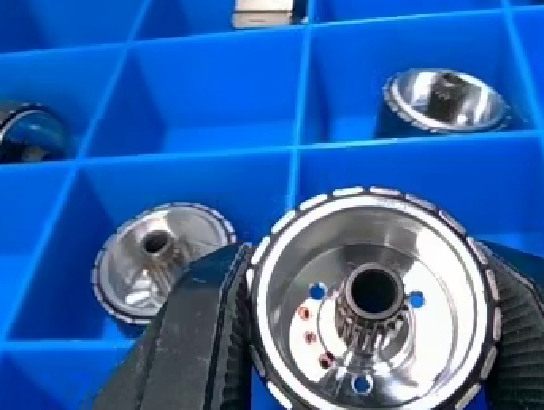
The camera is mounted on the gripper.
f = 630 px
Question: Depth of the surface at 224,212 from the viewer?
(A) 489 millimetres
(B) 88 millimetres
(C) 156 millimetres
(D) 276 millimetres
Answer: C

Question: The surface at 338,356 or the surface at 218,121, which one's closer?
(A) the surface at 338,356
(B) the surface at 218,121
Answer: A

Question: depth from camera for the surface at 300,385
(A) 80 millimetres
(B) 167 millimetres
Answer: A

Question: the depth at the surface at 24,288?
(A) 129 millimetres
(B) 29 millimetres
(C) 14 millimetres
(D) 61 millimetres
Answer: A

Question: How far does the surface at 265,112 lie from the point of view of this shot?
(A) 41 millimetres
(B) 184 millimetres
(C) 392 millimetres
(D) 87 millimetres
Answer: B

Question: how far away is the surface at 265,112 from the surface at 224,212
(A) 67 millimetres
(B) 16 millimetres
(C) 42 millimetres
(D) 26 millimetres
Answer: C

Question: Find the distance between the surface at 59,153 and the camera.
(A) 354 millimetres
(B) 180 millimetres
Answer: B

